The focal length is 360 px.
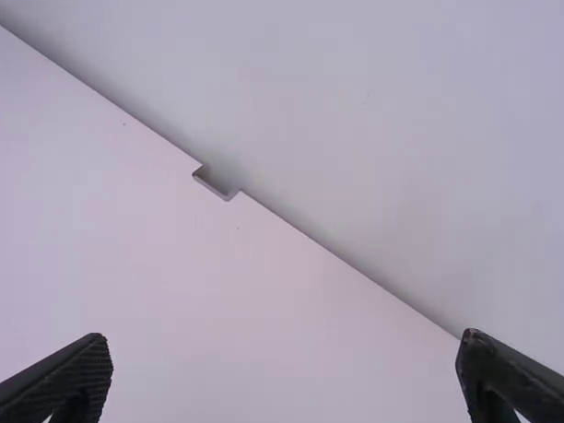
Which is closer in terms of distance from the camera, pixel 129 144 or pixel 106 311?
pixel 106 311

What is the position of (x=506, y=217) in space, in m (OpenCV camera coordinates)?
(0.234, 0.007, 0.375)

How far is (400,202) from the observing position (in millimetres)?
424

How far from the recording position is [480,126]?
33.7cm

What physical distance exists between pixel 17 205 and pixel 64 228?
0.054 meters

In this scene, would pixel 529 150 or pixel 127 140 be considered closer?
pixel 529 150

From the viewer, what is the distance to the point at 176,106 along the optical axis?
50.6 centimetres

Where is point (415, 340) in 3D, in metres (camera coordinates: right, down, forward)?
(0.170, 0.165, 0.457)

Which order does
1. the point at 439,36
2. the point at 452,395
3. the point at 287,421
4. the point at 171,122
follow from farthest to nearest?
1. the point at 171,122
2. the point at 452,395
3. the point at 287,421
4. the point at 439,36

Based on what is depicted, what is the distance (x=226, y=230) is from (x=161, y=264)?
0.094m

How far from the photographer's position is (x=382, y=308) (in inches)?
18.59

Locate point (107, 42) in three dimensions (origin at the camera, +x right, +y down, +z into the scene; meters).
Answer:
(-0.242, -0.234, 0.500)

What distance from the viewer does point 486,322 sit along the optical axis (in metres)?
0.464

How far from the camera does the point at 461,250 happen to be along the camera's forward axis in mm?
422

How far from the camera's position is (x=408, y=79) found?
345 millimetres

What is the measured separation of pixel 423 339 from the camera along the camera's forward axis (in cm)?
46.3

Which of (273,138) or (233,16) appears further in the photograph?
(273,138)

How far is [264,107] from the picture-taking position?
17.28 inches

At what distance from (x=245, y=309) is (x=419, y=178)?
0.241 metres

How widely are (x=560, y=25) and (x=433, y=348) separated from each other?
1.206ft

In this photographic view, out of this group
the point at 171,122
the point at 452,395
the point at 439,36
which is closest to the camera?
the point at 439,36

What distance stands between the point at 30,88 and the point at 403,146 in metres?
0.494

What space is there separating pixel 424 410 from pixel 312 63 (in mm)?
402
